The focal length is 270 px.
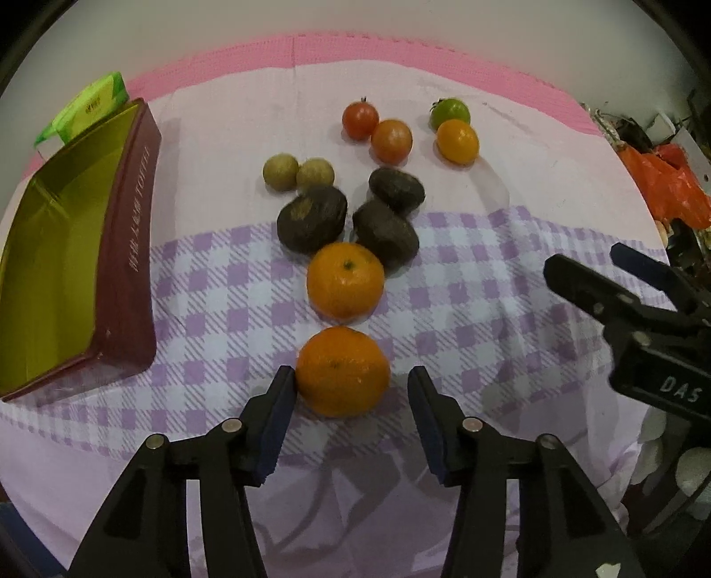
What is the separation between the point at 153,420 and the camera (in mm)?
112

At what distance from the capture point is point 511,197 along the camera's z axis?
17.4cm

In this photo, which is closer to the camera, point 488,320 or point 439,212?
point 488,320

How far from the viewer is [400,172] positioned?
15.4 centimetres

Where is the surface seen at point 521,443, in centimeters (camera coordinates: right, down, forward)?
(5.2, 4.4, 6.6)

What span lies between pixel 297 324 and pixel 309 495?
0.091m

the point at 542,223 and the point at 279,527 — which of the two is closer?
the point at 279,527

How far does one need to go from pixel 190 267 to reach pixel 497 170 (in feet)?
0.825

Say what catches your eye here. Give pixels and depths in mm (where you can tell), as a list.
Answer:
- open maroon toffee tin [129,249]: 117 mm
- green packet [89,107]
- green fruit [449,111]: 182 mm

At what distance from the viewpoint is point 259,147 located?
0.590 feet

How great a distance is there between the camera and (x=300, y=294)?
146 mm

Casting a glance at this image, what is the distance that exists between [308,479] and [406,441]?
5.4 cm

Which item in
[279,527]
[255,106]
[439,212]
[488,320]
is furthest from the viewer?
[255,106]

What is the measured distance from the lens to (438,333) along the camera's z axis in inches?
5.85

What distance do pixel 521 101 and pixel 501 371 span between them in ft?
1.375

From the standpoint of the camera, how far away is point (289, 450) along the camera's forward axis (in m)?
0.119

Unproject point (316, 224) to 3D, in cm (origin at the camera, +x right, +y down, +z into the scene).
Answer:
(-1.8, -3.8, 13.0)

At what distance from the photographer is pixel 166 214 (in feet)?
0.504
